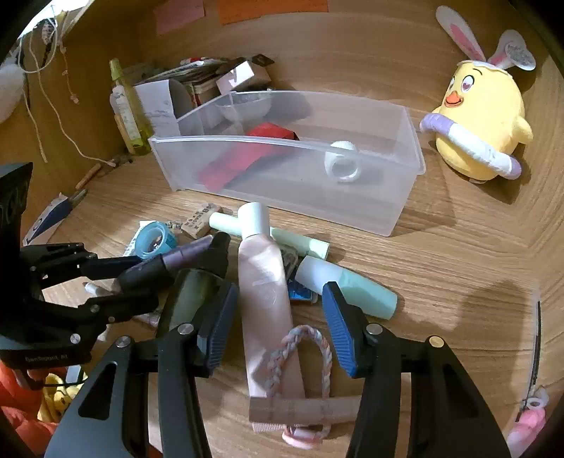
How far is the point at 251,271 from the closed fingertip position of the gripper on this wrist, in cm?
2.3

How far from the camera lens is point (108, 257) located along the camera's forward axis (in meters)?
0.193

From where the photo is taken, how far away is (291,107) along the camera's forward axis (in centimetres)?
26.5

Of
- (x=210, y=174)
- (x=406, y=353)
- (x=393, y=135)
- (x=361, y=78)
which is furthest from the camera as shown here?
(x=361, y=78)

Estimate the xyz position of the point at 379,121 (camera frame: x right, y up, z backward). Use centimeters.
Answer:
(13.0, 14.4, -23.0)

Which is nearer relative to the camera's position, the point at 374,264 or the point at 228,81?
the point at 374,264

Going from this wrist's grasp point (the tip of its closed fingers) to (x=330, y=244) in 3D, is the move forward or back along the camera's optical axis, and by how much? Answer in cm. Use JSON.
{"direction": "forward", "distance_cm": 4.6}

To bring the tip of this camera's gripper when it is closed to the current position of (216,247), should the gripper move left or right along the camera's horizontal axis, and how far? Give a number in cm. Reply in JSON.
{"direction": "left", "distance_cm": 4.5}

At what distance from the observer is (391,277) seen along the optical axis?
0.148m

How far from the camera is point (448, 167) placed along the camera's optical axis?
23.6 centimetres

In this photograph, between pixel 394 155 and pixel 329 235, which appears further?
pixel 394 155

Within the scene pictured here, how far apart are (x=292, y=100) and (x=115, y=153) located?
443mm

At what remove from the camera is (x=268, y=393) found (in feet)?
0.302

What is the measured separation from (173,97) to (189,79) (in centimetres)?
4.5

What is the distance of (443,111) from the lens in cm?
19.1

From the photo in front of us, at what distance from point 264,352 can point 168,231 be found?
0.133m

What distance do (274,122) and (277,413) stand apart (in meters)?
0.333

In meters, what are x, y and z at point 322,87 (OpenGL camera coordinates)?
(0.080, 0.265, -0.322)

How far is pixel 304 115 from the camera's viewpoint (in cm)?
26.8

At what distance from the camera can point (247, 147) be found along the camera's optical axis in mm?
159

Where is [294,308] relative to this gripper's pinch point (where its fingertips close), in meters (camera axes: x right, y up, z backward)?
(0.010, -0.014, -0.014)

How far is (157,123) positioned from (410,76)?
46.0cm

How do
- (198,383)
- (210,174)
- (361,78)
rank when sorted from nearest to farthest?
(198,383)
(210,174)
(361,78)

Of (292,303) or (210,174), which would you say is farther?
(210,174)

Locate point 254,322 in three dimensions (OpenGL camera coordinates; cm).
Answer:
(-1.3, -5.0, -11.5)

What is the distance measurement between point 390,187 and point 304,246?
0.077 metres

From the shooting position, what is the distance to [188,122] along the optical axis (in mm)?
230
